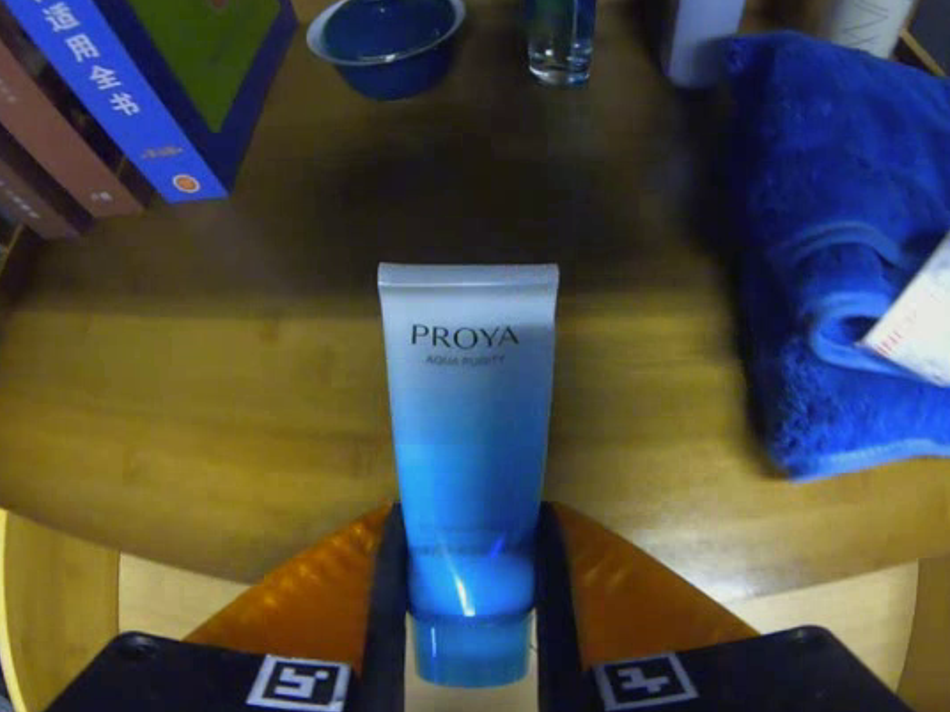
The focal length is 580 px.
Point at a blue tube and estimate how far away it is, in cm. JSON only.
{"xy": [468, 456], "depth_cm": 11.7}
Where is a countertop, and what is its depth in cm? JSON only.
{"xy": [181, 385], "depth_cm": 21.2}
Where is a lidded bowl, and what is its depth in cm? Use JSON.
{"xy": [387, 34], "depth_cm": 23.5}
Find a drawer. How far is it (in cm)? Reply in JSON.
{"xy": [64, 606], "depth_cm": 21.6}
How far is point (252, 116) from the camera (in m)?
0.285
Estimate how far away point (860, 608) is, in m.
0.219
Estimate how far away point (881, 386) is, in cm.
13.4
